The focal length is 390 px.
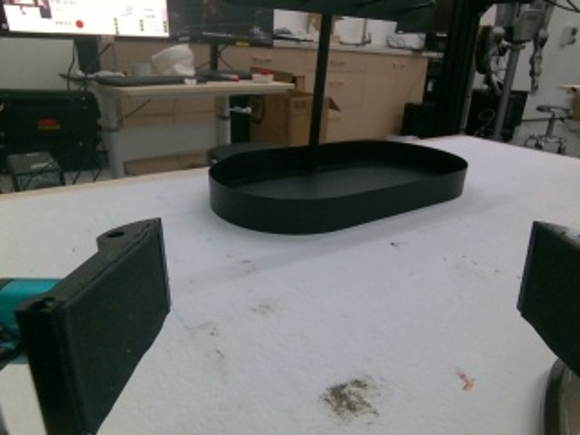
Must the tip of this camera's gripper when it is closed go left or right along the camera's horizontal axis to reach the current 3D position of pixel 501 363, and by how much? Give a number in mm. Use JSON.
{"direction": "right", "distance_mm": 89}

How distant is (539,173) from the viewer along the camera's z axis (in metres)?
0.521

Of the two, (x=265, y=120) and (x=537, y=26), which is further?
(x=537, y=26)

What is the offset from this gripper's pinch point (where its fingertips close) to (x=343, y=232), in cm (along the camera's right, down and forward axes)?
(3.0, 0.5, 20.6)

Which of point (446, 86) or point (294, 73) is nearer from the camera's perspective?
point (446, 86)

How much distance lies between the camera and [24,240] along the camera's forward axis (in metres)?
0.289

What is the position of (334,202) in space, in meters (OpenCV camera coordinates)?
(0.035, -0.012, 0.311)

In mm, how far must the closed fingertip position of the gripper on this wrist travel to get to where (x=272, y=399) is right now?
89

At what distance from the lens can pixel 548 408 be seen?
0.155 metres

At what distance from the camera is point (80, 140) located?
245.7cm

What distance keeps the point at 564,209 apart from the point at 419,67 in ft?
11.068

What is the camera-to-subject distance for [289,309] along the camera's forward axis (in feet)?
0.731

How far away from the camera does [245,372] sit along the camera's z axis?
0.178 meters

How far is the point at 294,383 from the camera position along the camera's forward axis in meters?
0.173

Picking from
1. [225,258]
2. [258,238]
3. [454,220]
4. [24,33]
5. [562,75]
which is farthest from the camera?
[562,75]

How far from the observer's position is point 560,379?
16.0 centimetres

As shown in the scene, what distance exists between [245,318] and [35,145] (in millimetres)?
2682

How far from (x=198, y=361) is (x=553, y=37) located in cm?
469.6

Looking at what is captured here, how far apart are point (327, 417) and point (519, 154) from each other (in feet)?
2.000

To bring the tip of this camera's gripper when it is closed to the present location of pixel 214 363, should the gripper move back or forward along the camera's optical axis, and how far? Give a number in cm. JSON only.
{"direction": "forward", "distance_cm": 7.0}

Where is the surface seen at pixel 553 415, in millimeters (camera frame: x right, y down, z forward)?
(102, 77, 148)

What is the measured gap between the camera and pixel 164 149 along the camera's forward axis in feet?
6.395

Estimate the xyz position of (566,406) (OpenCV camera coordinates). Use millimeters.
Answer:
(106, 73, 146)

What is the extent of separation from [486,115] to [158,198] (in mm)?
3889

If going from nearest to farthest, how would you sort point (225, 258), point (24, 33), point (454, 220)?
point (225, 258) → point (454, 220) → point (24, 33)

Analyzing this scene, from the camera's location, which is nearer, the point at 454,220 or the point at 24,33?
the point at 454,220

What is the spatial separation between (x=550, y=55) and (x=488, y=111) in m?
0.933
